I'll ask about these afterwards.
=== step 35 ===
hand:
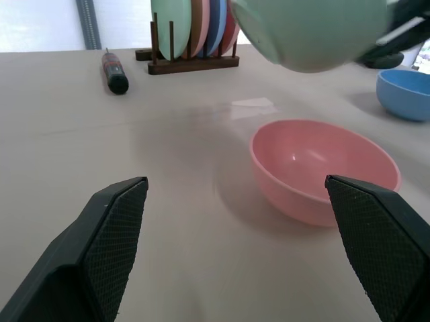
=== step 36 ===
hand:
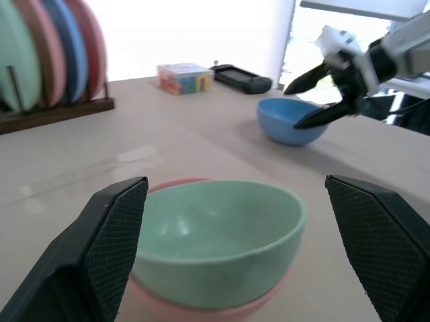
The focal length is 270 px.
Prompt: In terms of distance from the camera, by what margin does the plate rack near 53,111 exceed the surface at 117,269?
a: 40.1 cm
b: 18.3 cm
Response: a

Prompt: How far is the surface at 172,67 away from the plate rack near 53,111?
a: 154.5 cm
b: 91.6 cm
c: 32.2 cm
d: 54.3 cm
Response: c

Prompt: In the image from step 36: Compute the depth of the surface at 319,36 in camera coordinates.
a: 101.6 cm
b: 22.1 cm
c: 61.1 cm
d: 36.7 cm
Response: d

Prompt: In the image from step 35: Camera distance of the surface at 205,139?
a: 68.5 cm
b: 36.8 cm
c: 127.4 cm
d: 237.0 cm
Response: b

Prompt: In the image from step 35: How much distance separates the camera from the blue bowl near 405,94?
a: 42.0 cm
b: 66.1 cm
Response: a

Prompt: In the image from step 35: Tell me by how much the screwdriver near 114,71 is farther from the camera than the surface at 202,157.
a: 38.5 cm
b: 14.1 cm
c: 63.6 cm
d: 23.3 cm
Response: b

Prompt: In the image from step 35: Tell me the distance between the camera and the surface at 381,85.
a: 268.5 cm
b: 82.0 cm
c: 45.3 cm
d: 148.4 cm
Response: c

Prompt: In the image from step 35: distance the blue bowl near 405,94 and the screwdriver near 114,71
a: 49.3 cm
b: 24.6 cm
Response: a

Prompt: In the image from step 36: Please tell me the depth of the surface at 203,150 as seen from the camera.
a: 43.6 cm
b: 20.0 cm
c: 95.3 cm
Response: a

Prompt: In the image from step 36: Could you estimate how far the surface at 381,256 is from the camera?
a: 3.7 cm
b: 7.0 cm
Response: b

